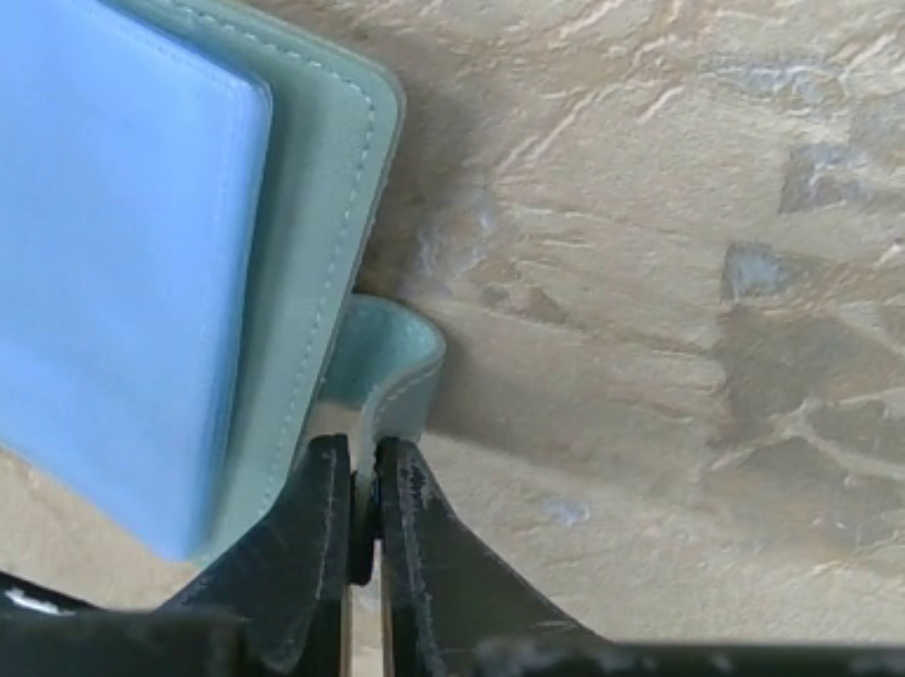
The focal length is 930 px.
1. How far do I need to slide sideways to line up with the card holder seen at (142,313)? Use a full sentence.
The arm's lateral step to align the jaws with the card holder seen at (142,313) is 0.034 m left.
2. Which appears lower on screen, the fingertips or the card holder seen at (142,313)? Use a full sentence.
The fingertips are lower in the picture.
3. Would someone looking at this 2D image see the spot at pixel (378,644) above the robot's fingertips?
No.
